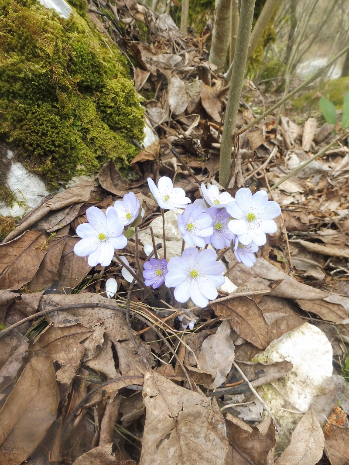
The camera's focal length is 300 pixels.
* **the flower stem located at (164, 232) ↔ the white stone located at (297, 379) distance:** 106 millimetres
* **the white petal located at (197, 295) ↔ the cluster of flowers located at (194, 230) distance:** 30 millimetres
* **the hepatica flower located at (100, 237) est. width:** 28 millimetres
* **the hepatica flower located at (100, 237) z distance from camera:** 142 millimetres
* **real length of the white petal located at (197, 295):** 13 millimetres
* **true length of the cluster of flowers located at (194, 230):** 94 millimetres
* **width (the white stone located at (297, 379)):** 39 millimetres
